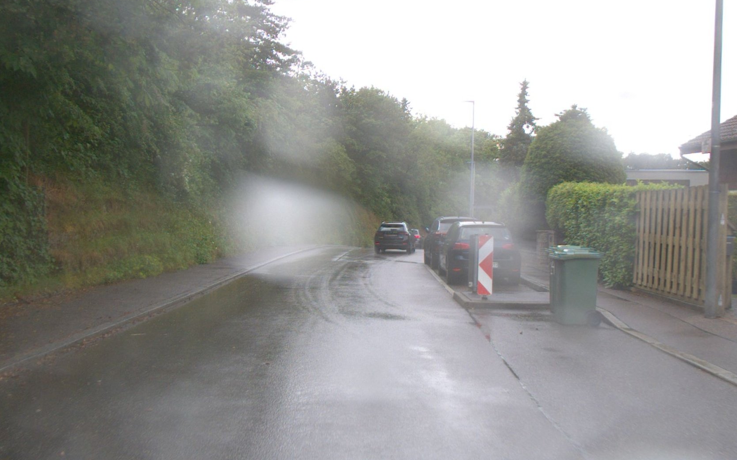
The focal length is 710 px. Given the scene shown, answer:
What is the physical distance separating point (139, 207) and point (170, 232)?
5.20ft

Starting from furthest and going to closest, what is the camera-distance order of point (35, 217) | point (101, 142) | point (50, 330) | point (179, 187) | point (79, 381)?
point (179, 187)
point (101, 142)
point (79, 381)
point (35, 217)
point (50, 330)

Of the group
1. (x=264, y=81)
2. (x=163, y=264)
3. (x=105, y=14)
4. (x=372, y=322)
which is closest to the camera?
(x=105, y=14)

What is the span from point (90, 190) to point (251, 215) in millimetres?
14891

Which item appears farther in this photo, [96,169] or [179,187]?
[179,187]

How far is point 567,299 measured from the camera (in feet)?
34.3

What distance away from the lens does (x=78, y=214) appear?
46.1 ft

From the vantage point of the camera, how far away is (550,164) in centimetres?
2214

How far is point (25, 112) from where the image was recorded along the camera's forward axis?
1110cm

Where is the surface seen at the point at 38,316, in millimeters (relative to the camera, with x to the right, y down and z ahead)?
(-4569, 1144, 9939)

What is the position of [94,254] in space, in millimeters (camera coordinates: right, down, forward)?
(-5391, 460, 14108)

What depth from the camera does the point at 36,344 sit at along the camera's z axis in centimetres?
791

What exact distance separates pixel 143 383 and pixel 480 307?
6965 millimetres

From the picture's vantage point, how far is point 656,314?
10806 mm

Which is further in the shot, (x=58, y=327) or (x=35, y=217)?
(x=35, y=217)

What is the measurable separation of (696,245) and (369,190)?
214 feet

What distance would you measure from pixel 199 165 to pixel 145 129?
20.7 ft

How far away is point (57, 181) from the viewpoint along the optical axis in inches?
559

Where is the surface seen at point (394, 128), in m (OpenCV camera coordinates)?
(2.65, -9.99, 73.24)

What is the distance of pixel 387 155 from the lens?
245 feet

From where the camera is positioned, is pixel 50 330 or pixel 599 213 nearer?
pixel 50 330

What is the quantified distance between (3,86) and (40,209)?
214 cm

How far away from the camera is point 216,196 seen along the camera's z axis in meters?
26.1
